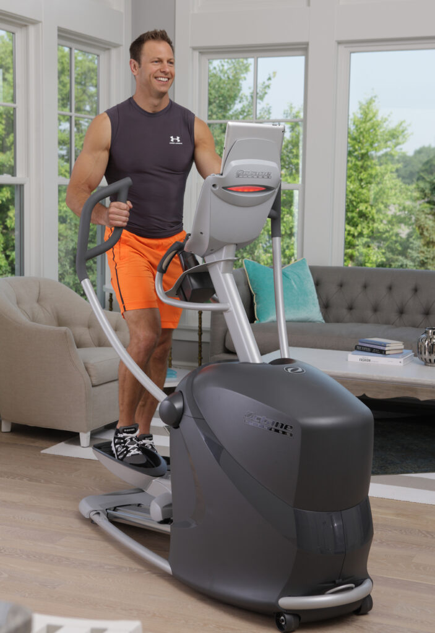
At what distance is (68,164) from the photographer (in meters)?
4.73

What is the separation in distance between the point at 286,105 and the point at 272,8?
632 millimetres

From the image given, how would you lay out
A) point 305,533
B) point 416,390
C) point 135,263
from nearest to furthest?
point 305,533 < point 135,263 < point 416,390

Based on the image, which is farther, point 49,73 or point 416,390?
point 49,73

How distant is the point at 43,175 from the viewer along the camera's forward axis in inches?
174

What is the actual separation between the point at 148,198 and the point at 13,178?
1815mm

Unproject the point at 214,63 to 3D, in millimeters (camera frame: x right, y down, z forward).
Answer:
(-22, -1772, 5344)

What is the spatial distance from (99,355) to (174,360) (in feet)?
5.77

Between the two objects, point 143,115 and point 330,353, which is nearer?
point 143,115

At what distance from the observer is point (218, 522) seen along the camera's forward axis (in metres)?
1.99

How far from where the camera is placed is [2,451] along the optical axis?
3484mm

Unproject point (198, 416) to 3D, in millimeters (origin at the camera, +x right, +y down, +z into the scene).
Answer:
(-51, 269, 2037)

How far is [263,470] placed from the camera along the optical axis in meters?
1.91

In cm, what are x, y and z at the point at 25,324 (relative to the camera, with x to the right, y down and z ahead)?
(-91, 4, 362)

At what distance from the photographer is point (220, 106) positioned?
534cm

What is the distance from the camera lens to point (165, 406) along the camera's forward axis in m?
2.09

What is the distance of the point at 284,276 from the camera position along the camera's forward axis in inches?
187

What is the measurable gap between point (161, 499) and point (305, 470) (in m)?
0.68

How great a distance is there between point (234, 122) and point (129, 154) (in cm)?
81

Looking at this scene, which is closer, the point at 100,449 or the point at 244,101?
the point at 100,449

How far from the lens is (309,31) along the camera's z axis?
16.4ft

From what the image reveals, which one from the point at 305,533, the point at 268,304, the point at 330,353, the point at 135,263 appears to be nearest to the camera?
the point at 305,533

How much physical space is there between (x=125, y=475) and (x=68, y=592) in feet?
1.81
